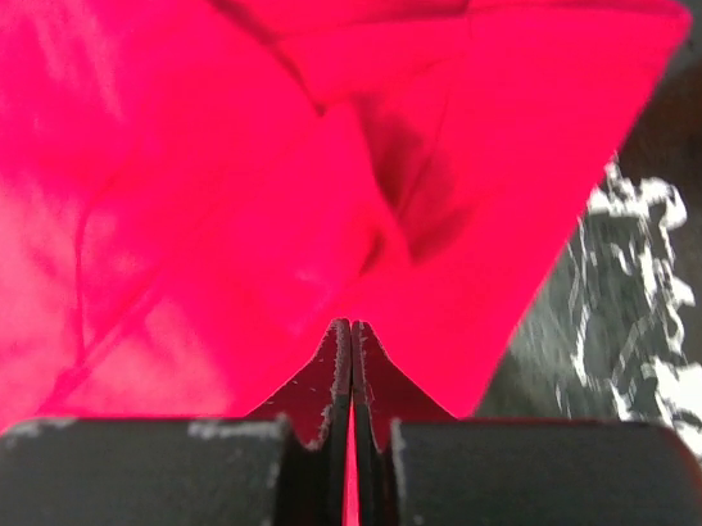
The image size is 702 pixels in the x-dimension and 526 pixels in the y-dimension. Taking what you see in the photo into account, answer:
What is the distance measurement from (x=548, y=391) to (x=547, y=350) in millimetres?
16

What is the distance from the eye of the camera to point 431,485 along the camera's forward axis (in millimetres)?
31

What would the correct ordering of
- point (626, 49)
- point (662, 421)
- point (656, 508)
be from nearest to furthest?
point (656, 508), point (626, 49), point (662, 421)

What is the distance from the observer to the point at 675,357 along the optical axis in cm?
17.5

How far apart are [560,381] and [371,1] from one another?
147 millimetres

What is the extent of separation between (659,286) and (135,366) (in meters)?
0.19

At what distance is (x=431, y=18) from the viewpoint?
159 mm

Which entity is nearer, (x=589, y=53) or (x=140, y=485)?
(x=140, y=485)

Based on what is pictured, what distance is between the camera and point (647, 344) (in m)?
0.18

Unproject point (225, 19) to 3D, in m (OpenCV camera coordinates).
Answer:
(-0.041, -0.080, 0.166)

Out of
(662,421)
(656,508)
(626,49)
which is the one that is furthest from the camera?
(662,421)

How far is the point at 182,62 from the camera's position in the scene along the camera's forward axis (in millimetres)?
171

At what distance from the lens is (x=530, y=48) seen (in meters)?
0.16

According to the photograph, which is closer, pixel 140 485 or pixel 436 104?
pixel 140 485

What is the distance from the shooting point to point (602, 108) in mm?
160

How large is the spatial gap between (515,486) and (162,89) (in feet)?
0.58

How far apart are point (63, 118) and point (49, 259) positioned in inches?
2.00

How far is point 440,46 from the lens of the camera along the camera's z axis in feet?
0.53

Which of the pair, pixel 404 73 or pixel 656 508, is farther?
pixel 404 73

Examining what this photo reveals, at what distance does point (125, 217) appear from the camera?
17.9 centimetres

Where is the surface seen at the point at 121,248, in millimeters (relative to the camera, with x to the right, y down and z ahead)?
(-82, -5, 180)

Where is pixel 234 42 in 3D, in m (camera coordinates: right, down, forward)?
(-0.039, -0.073, 0.167)

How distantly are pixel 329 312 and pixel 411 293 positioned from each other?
30 mm
